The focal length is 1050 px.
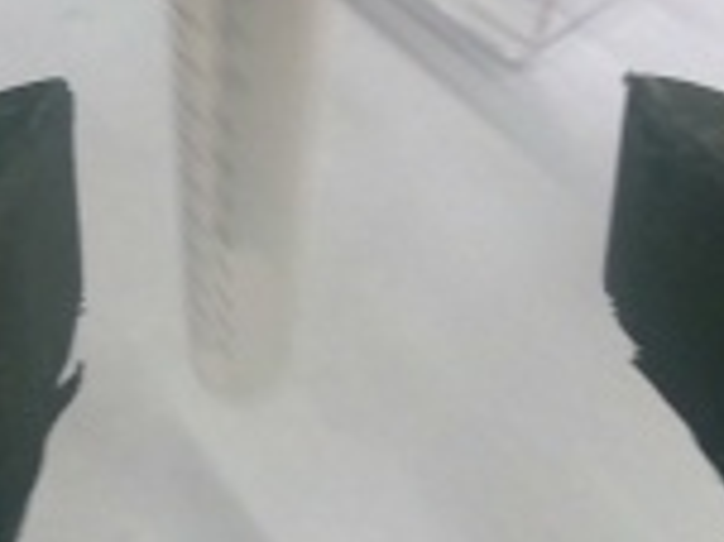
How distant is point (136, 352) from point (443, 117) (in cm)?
9.1

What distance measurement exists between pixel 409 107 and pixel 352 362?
6.9 cm

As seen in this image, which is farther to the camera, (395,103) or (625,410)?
(395,103)

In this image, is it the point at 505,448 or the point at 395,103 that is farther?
the point at 395,103

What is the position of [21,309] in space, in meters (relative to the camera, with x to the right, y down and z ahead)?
(-0.027, 0.003, 0.081)

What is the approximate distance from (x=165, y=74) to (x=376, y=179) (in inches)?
2.31

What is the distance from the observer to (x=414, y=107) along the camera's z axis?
246mm

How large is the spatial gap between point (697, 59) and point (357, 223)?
0.328 feet

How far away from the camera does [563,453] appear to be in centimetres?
20.2

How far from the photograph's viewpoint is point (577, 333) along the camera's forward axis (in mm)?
216

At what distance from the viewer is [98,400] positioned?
19.9 centimetres

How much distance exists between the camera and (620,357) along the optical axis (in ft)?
0.70

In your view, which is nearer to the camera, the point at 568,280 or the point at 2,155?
the point at 2,155

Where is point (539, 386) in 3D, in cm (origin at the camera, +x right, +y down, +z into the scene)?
(3.4, 2.2, 20.9)

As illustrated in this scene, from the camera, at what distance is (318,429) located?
200mm

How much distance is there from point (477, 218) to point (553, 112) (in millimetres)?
37

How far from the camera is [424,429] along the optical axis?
0.20m

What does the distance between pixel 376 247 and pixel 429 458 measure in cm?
4.8

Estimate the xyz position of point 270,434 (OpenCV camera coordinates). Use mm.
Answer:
(-17, 30, 199)

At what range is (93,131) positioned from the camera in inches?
9.25

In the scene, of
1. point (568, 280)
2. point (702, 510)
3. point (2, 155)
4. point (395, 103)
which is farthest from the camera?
point (395, 103)

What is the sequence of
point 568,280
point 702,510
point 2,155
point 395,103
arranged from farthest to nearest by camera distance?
point 395,103 → point 568,280 → point 702,510 → point 2,155

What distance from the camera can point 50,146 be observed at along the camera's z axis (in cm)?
9.1
